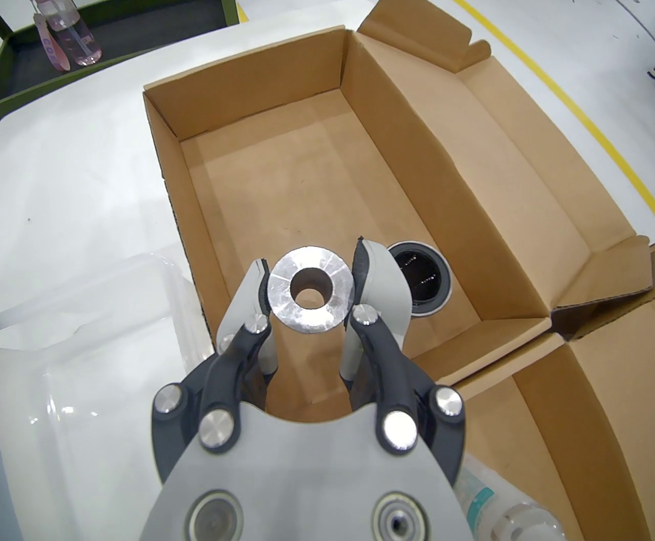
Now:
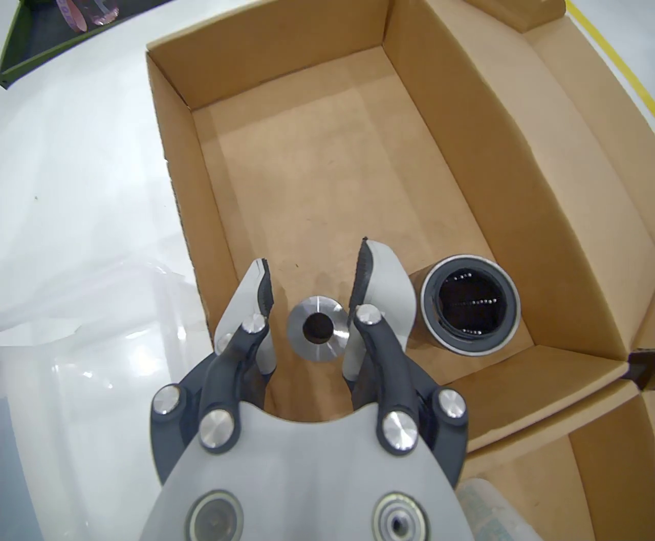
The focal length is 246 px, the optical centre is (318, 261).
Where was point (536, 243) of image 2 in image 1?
[467, 233]
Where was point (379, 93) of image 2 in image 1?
[339, 125]
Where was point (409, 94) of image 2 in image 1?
[363, 126]
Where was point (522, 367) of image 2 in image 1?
[470, 336]
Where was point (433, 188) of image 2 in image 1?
[388, 199]
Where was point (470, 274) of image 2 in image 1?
[414, 257]
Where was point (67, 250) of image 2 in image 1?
[59, 266]
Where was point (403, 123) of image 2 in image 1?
[360, 149]
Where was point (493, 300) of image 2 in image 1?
[432, 274]
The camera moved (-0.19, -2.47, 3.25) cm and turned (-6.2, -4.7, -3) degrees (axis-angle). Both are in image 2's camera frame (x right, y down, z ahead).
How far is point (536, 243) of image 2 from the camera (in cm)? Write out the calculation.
In image 1: (467, 233)
Lens distortion: too large to triangulate
Depth by eye ≈ 15.0 cm
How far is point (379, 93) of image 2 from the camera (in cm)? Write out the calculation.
In image 1: (339, 125)
Lens distortion: small
With the camera's turn undone = (339, 125) rotated by (6.2, 4.7, 3) degrees = (370, 88)
Shift in x = 370 - 379 = -9 px, too small to triangulate
Depth by eye ≈ 22.4 cm
